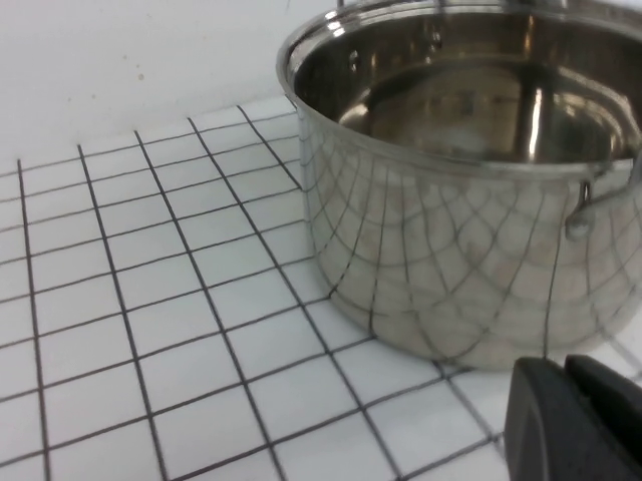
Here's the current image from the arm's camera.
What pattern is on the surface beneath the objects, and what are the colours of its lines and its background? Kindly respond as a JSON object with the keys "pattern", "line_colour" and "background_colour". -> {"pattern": "grid", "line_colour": "black", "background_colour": "white"}
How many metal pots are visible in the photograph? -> One pot.
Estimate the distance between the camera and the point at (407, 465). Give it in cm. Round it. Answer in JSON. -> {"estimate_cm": 28}
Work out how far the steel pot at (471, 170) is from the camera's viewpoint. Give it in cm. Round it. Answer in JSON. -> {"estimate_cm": 23}
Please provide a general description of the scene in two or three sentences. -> A shiny, silver-coloured metal pot without a lid stands on a white surface marked with a grid of dark lines. Part of a dark object, likely the gripper, is visible in the lower right corner, and the background is a plain pale colour.
